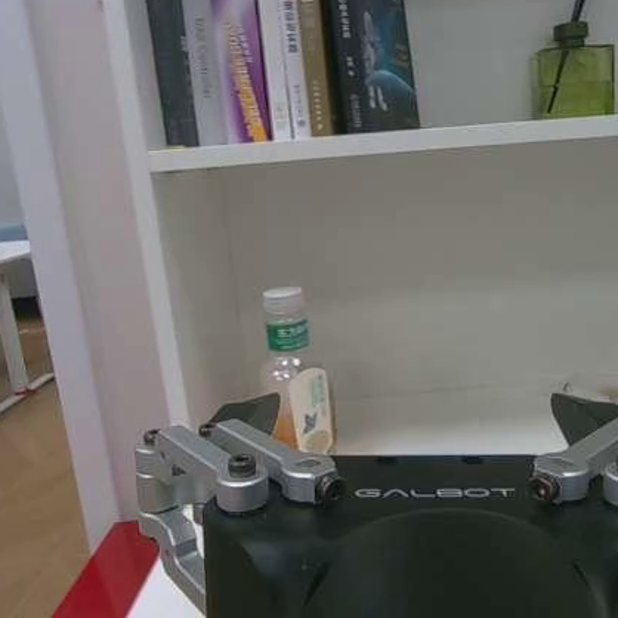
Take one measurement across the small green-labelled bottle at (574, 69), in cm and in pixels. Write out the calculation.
Actual span ≈ 9.6 cm
Edges: (532, 69), (614, 69)
Span in pixels = 614 − 532 = 82 px
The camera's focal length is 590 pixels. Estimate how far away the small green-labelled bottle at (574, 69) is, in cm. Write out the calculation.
Depth = focal length × actual span ÷ span in pixels = 590 × 9.6 ÷ 82 = 69.1 cm
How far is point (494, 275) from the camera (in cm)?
77.9
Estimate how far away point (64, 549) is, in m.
1.755
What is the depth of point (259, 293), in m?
0.772
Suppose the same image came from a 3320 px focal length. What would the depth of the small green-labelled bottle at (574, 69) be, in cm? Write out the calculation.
Depth = focal length × actual span ÷ span in pixels = 3320 × 9.6 ÷ 82 = 388.7 cm
